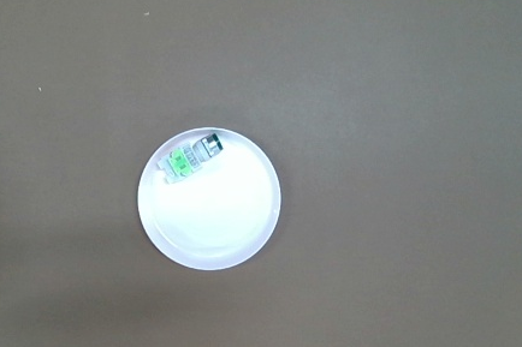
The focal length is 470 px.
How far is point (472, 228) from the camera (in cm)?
61.9
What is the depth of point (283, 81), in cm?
59.4
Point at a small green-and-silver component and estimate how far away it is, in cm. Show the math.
Position in the image: (185, 159)
Endpoints: (165, 173), (218, 139)
Span in pixels = √((218 − 165)² + (173 − 139)²) = 63 px
True span ≈ 7.9 cm
Depth = focal length × true span ÷ span in pixels = 470 × 7.9 ÷ 63 = 58.9 cm
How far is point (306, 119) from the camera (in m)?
0.601
